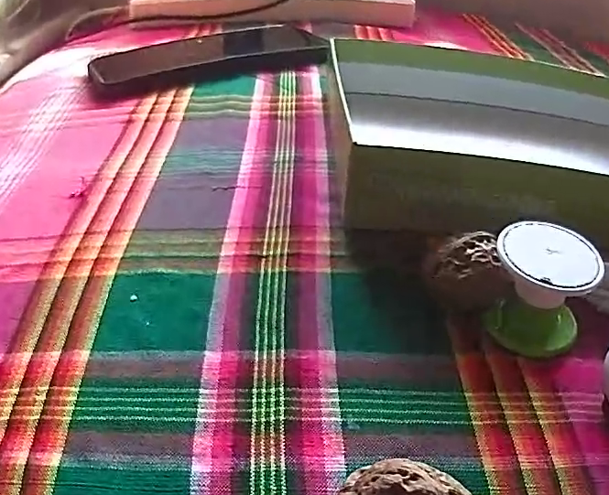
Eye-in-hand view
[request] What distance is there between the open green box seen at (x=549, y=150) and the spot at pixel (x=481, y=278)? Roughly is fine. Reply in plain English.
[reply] Straight-line distance, the open green box seen at (x=549, y=150) to the spot at pixel (x=481, y=278): 6 inches.
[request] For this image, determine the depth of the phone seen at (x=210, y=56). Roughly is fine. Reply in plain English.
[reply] From where the picture was taken, the phone seen at (x=210, y=56) is about 14 inches away.
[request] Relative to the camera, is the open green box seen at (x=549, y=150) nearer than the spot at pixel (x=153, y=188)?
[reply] no
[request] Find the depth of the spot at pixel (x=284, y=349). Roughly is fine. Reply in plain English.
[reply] Along the camera's viewing axis, the spot at pixel (x=284, y=349) is 7 inches out.
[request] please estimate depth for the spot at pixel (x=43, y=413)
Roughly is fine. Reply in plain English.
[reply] Judging by eye, the spot at pixel (x=43, y=413) is 6 inches from the camera.
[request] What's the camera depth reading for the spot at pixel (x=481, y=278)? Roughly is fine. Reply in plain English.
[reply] The z-distance from the camera to the spot at pixel (x=481, y=278) is 7 inches.
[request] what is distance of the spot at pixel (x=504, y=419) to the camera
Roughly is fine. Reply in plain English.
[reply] The estimated depth of the spot at pixel (x=504, y=419) from the camera is 6 inches.
